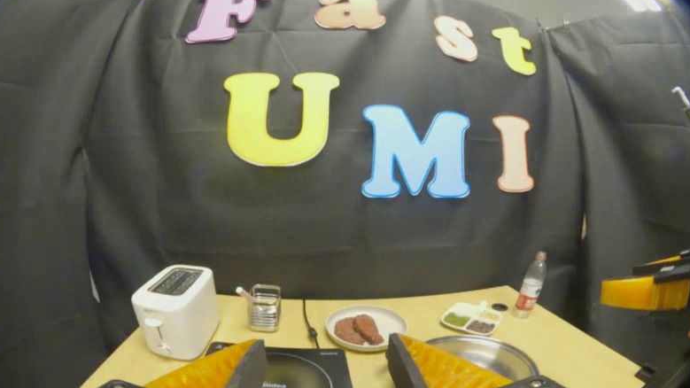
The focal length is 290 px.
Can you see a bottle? Yep
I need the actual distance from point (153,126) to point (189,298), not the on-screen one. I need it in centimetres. 65.7
